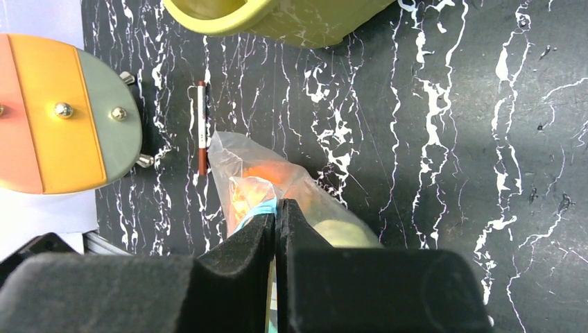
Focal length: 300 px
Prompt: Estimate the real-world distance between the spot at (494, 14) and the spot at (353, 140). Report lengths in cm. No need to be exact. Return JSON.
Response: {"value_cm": 17}

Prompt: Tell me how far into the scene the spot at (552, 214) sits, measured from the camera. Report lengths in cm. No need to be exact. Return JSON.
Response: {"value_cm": 25}

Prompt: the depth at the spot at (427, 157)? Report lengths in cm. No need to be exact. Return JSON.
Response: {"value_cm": 30}

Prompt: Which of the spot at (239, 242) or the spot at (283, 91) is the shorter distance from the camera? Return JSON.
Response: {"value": "spot at (239, 242)"}

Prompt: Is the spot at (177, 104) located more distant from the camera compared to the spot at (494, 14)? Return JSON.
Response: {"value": true}

